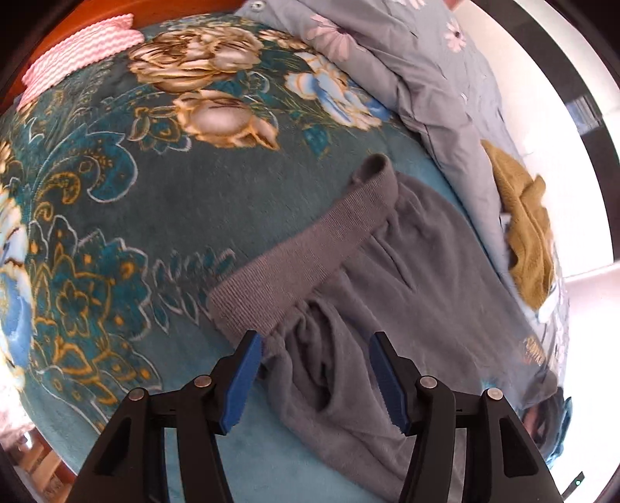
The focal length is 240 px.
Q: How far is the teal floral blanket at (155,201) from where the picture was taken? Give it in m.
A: 0.153m
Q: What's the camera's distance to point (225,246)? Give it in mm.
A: 173mm
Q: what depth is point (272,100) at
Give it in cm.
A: 23.2cm
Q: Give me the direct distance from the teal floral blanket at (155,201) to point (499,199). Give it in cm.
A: 51.8cm
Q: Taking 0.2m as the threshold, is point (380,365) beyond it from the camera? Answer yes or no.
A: No
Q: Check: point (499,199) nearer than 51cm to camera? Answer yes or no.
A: Yes
